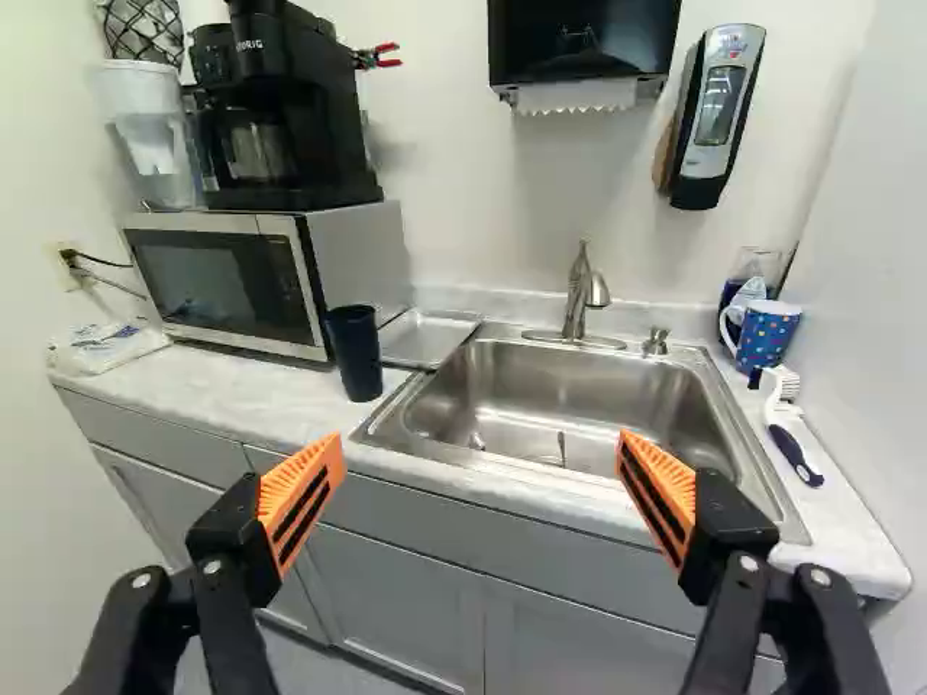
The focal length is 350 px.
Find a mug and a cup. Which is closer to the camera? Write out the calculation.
Mug: at (765, 338), depth: about 66.8 cm
Cup: at (354, 351), depth: about 60.5 cm
Compare the depths: 60.5 < 66.8
Answer: cup
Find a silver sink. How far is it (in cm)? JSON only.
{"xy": [580, 411], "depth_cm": 87.1}
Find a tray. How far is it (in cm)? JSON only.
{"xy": [426, 338], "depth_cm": 88.3}
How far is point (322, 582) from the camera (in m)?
0.752
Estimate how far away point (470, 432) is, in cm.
85.4
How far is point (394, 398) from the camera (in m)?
0.657
